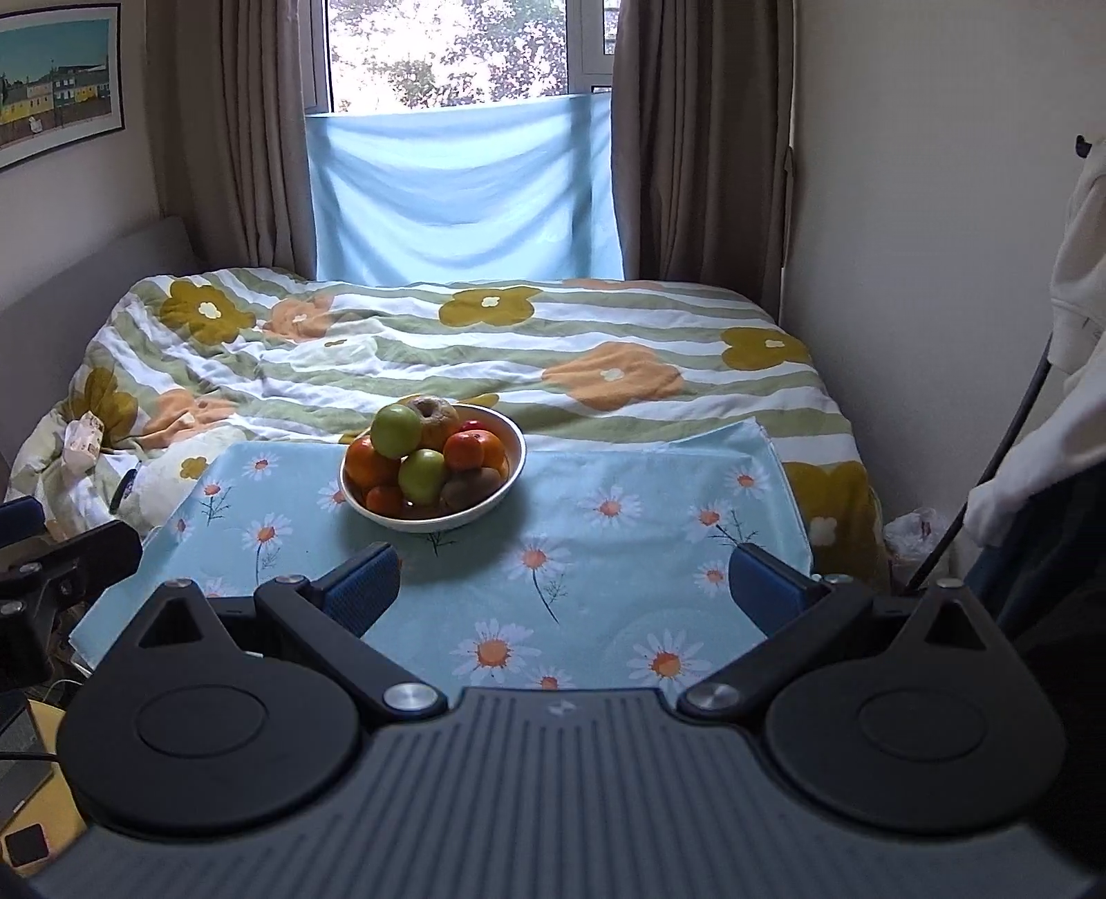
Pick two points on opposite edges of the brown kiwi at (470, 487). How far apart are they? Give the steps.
Physical span ≈ 6.2 cm
Edge pixels: (441, 502), (499, 473)
Span in the image = √((499 - 441)² + (502 - 473)²) = 65 px
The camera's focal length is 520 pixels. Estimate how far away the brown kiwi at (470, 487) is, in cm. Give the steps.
Distance = focal length × physical span / span in the image = 520 × 6.2 / 65 = 49.6 cm
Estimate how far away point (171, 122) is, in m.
1.199
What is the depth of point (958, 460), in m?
0.703
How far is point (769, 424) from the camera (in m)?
0.859
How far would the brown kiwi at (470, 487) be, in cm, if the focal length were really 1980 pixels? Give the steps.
Distance = focal length × physical span / span in the image = 1980 × 6.2 / 65 = 188.9 cm
